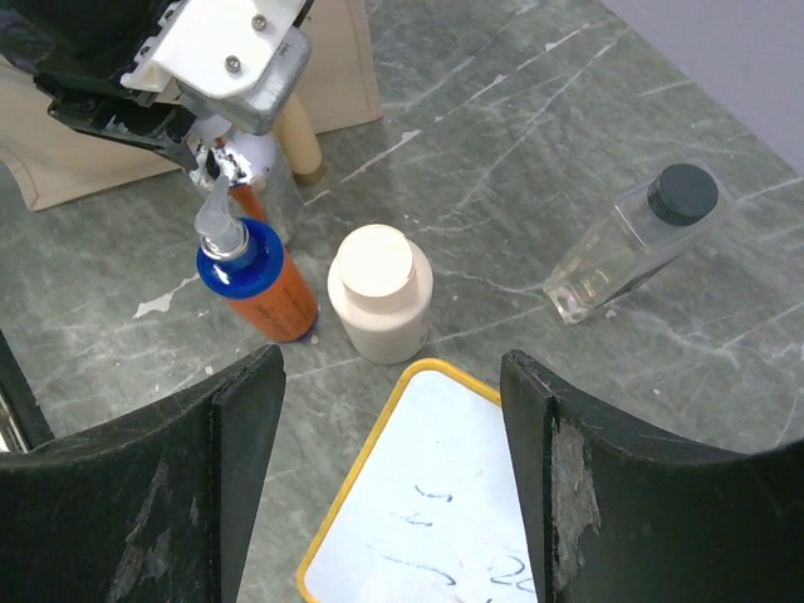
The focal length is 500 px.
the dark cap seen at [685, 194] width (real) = 0.04 m
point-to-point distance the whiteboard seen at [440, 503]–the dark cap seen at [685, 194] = 0.23 m
